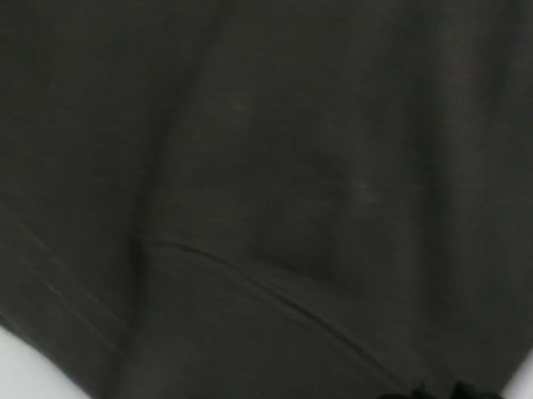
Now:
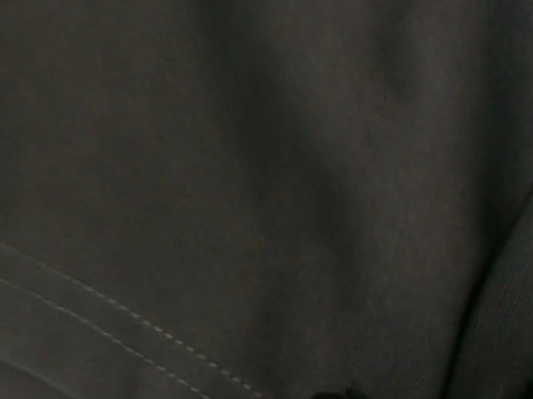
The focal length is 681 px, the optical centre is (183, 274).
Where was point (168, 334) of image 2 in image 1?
out of view
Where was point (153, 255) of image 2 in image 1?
out of view
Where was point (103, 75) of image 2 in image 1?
out of view
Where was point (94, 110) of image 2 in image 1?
out of view
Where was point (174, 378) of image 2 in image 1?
out of view
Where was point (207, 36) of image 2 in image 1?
out of view
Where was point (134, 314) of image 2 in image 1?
out of view
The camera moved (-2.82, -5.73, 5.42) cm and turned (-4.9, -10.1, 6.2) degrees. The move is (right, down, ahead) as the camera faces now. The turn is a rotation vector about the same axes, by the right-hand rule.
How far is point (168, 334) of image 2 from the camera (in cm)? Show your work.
In image 1: out of view, so can't triangulate
Depth ≈ 14.4 cm
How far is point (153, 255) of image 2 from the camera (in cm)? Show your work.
In image 1: out of view, so can't triangulate
Depth ≈ 14.2 cm
